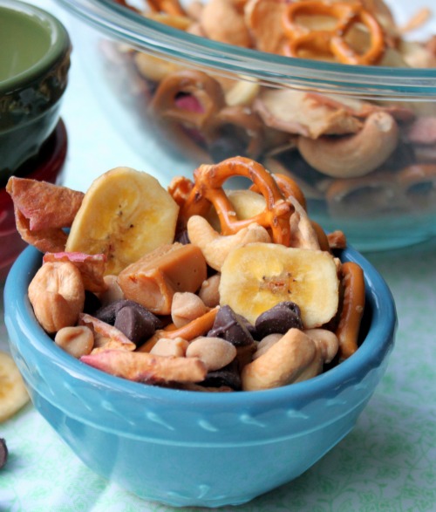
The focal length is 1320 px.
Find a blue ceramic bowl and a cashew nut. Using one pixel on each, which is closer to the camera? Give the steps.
Blue ceramic bowl: pixel (196, 422), depth ≈ 29.2 cm
Cashew nut: pixel (353, 148), depth ≈ 40.3 cm
Comparison: 29.2 < 40.3
Closer: blue ceramic bowl
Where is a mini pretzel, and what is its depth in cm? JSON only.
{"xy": [224, 206], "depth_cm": 34.3}
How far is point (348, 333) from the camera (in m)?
0.32
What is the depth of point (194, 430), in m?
0.29
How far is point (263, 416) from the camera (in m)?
0.29
